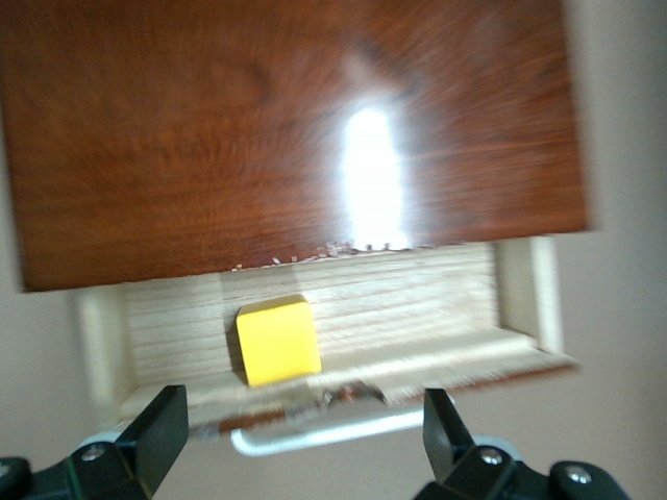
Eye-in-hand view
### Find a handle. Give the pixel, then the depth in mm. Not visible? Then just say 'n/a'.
(323, 432), 293mm

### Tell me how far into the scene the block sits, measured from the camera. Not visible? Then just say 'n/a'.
291mm

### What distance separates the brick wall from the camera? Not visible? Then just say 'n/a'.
n/a

